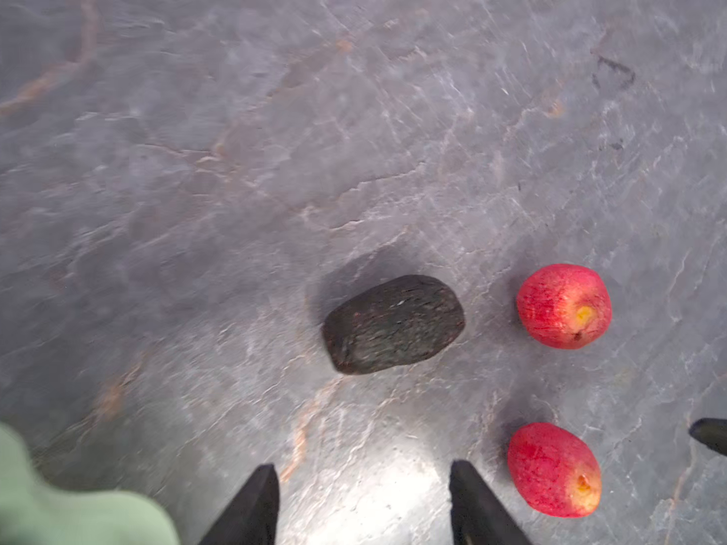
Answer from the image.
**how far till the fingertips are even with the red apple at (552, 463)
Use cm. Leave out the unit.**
7.8

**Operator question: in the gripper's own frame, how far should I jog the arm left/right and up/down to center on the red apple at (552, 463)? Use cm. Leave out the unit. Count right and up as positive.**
[12.2, -9.2]

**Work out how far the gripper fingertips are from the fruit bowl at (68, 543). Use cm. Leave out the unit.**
19.3

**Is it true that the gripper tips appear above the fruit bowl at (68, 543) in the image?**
yes

